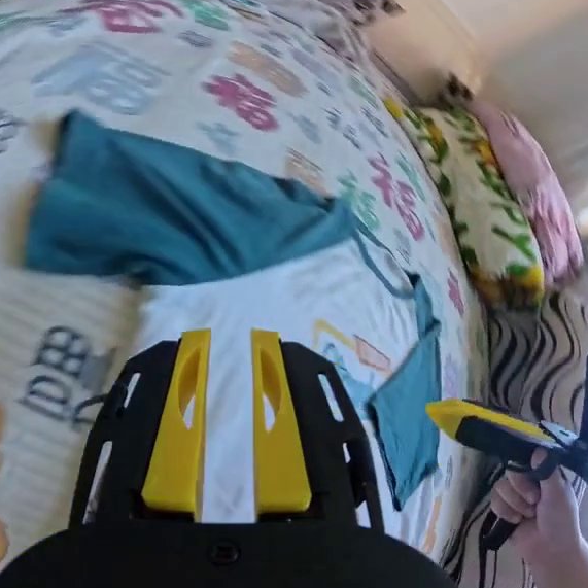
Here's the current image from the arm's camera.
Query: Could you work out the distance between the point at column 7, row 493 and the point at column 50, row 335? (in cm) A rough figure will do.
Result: 12 cm
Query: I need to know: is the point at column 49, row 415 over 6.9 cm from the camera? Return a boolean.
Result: true
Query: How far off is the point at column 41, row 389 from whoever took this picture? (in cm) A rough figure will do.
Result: 13 cm
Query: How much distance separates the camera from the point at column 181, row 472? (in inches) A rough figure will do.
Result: 2 in
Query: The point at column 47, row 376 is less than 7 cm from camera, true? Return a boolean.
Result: false
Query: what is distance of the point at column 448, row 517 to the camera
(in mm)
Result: 451 mm
